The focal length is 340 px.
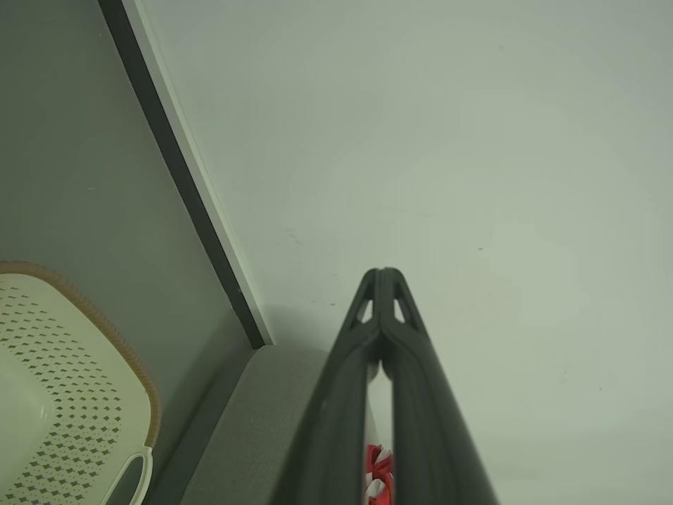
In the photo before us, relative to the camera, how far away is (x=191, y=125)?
0.605 metres

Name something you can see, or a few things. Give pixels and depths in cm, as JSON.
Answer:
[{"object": "wall", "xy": [559, 176], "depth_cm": 46.6}]

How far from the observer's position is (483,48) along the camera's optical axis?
1.490 feet

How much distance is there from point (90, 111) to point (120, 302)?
11.31 inches

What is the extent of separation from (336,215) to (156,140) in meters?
0.330

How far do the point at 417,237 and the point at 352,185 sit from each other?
145 mm

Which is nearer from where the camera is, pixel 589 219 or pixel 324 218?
pixel 589 219

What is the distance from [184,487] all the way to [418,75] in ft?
2.485

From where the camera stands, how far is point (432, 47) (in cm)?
47.7

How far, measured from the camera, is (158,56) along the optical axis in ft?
1.827

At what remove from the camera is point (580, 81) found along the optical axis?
40.7 centimetres

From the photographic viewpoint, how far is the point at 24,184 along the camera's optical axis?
1.474ft

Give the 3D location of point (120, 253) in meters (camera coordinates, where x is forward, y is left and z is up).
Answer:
(0.566, 0.335, -0.002)

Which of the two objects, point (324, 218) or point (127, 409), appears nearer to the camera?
point (127, 409)

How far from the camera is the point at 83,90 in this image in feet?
1.674

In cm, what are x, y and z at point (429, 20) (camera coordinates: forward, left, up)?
(46.4, -12.9, 32.2)

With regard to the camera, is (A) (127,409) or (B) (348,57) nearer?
(A) (127,409)

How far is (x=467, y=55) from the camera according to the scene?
0.466 m
